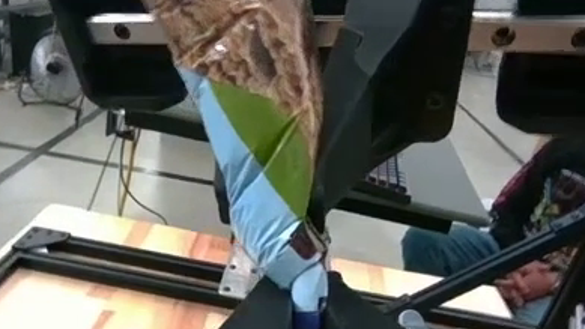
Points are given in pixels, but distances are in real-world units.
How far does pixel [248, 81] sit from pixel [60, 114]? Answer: Somewhere around 385 centimeters.
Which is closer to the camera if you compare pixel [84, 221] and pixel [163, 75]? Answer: That's pixel [163, 75].
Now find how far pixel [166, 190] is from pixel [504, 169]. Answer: It's about 230 centimeters.
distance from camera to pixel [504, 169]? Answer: Maybe 347 centimeters.
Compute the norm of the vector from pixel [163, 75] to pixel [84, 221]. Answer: I'd say 65 centimeters.
